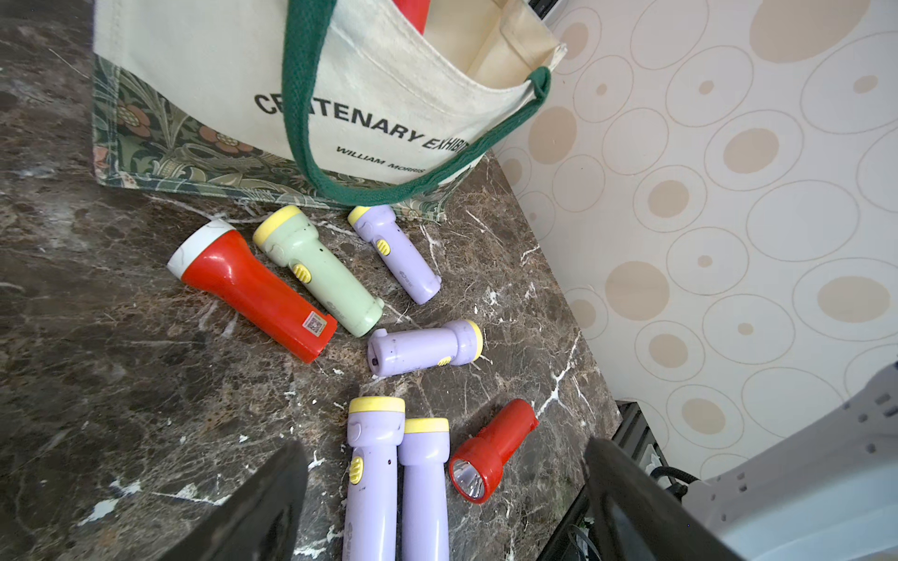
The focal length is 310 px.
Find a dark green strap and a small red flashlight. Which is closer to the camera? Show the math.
Dark green strap: pixel (299, 97), depth ≈ 15.7 cm
Small red flashlight: pixel (491, 452), depth ≈ 29.4 cm
Compare the depths: 15.7 < 29.4
Answer: dark green strap
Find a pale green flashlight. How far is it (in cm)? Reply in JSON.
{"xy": [321, 276], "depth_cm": 26.8}
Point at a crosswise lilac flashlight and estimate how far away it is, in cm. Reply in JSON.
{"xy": [423, 345], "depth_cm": 30.1}
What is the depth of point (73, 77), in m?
0.24
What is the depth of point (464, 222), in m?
0.49
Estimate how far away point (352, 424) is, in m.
0.24
